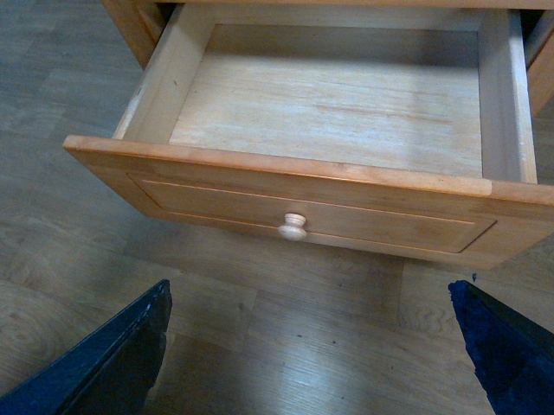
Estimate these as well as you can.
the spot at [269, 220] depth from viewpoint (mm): 324
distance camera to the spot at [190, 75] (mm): 419
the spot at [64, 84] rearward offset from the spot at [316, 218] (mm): 612
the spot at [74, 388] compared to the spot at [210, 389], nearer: spot at [74, 388]
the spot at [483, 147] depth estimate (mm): 337
